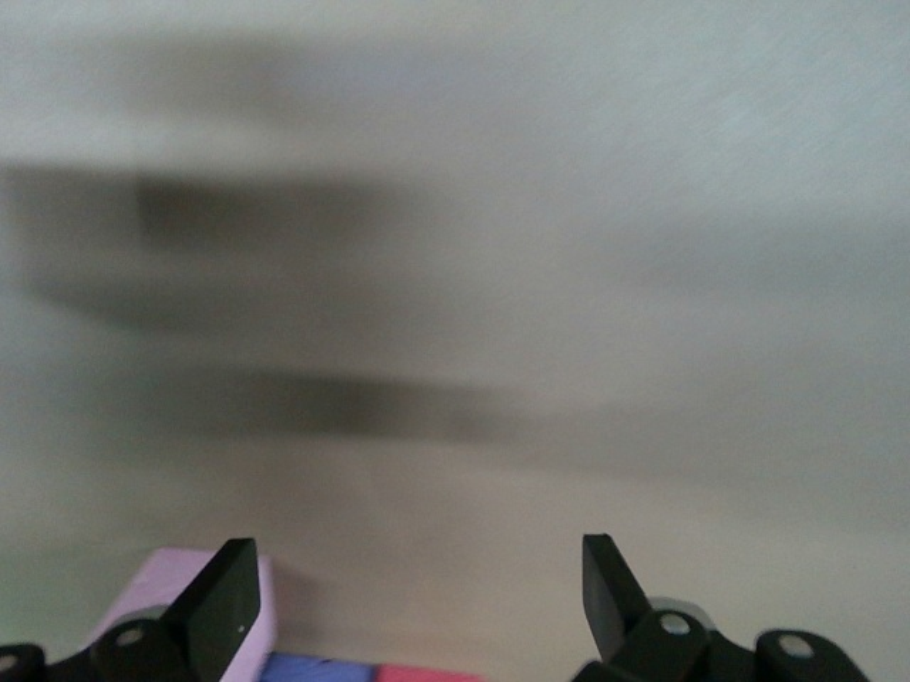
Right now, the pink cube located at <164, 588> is 19.1 cm from the gripper tips.
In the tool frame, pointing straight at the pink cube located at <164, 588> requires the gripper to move down.
